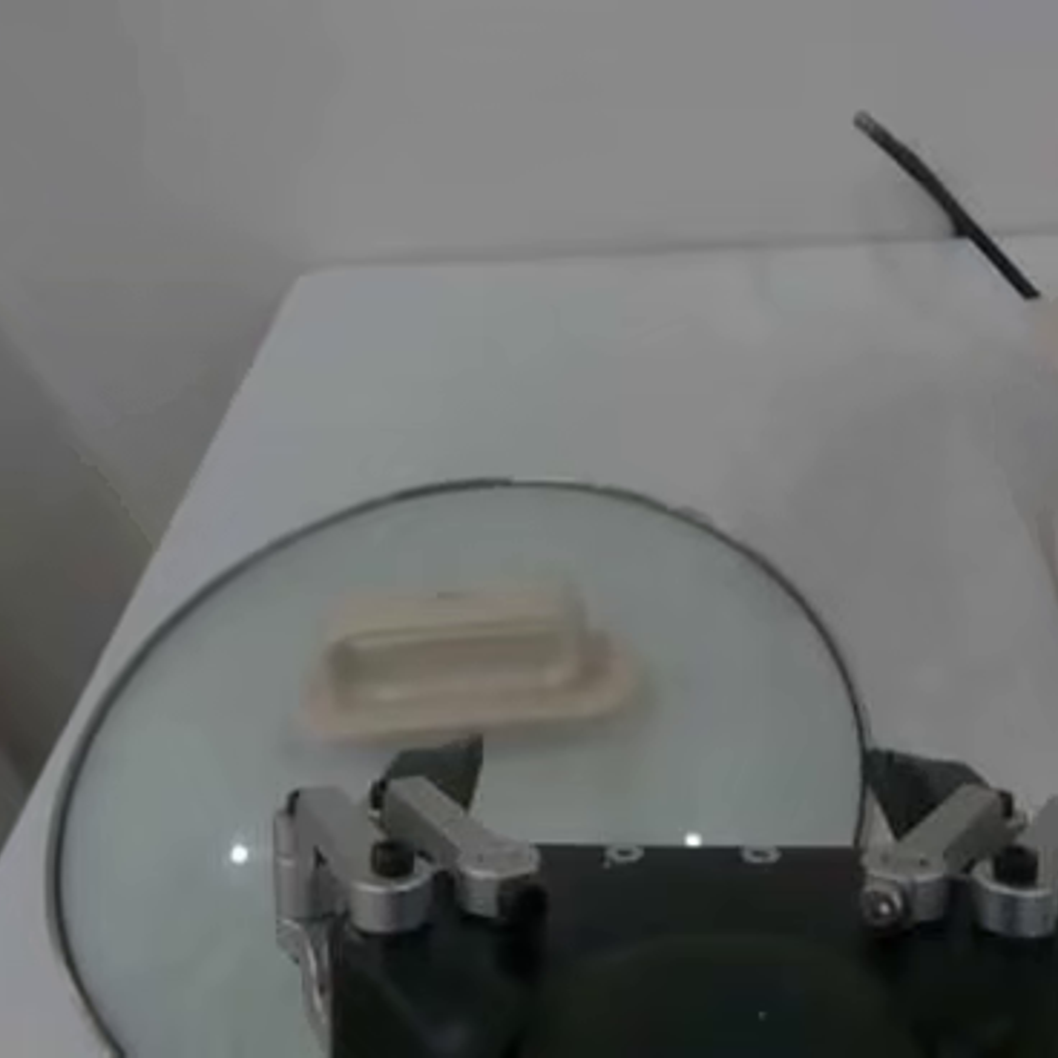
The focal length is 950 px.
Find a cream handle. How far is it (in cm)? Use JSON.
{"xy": [464, 662], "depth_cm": 30.8}
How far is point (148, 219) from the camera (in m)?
0.601
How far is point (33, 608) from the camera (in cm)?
80.4
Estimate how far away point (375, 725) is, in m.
0.311
